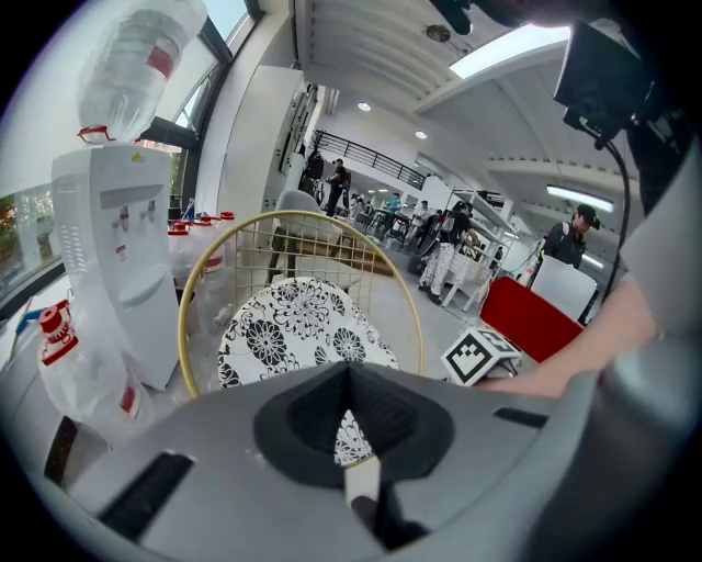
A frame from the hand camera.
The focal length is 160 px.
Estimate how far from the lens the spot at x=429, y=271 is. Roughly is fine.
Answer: Looks like 2.3 m.
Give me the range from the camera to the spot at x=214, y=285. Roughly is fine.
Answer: About 1.0 m.
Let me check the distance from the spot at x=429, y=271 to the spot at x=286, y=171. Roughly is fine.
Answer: I'd say 2.3 m.
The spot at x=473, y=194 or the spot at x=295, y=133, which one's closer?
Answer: The spot at x=295, y=133 is nearer the lens.
